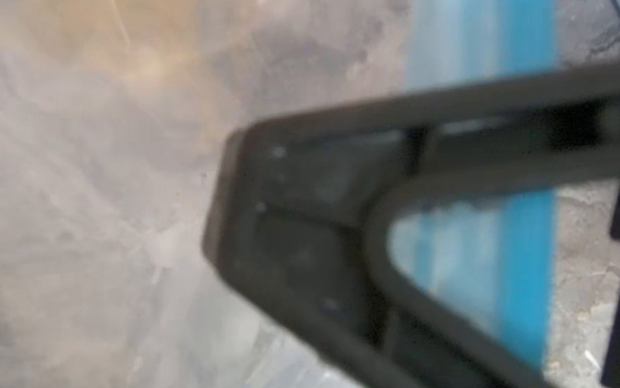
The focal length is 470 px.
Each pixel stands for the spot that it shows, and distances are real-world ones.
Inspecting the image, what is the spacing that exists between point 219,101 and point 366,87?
55mm

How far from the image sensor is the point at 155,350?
11.6 cm

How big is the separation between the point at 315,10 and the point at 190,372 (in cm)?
11.1

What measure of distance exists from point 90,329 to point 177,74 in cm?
6.8

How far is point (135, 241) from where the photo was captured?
116 millimetres

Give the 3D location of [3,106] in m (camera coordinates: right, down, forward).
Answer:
(-0.073, -0.020, 0.102)

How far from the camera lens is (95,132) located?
0.11 meters

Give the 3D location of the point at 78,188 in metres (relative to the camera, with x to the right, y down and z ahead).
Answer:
(-0.058, -0.001, 0.109)

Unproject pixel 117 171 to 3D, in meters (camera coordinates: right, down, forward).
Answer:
(-0.050, -0.005, 0.115)

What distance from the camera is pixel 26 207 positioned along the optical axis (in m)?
0.10

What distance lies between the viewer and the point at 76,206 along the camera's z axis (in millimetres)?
108

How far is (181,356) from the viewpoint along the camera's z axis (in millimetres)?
119

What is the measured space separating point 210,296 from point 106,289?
2.8cm

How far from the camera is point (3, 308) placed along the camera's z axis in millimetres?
97

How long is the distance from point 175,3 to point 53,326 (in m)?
0.09

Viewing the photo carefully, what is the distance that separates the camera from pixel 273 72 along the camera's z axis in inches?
5.75

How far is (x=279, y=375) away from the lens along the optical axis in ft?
0.45
